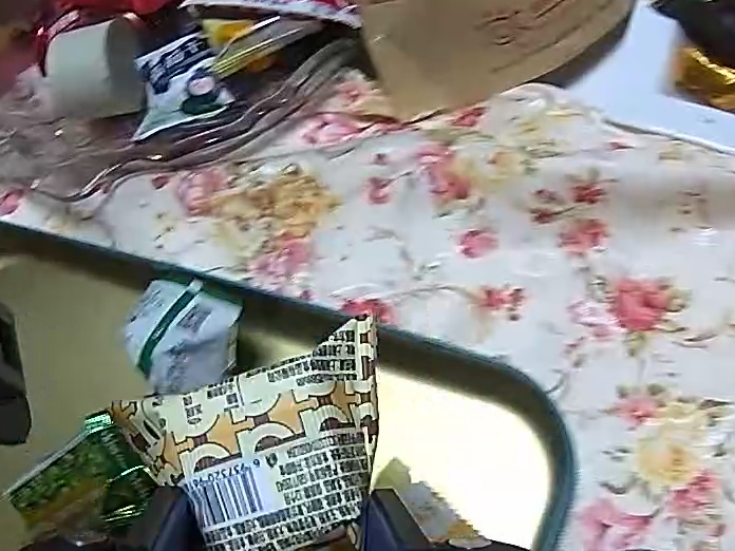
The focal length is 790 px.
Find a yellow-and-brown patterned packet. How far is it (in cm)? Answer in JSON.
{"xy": [270, 454], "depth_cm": 13.5}
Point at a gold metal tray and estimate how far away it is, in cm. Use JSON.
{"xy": [470, 425], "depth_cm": 27.3}
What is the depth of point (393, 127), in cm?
33.3
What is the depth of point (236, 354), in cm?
31.1
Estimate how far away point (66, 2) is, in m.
0.382
